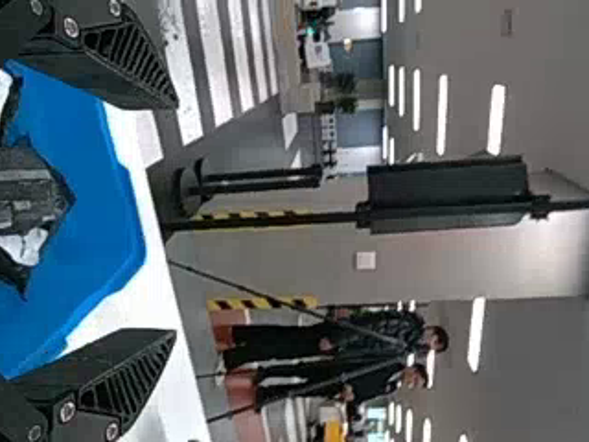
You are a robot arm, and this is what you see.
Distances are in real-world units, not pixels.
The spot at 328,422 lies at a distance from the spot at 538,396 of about 19 ft.
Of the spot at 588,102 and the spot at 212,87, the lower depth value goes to the spot at 588,102.
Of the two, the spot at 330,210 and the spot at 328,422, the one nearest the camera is the spot at 330,210.
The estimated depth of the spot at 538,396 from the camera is 11 ft.
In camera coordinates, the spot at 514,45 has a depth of 12 ft.
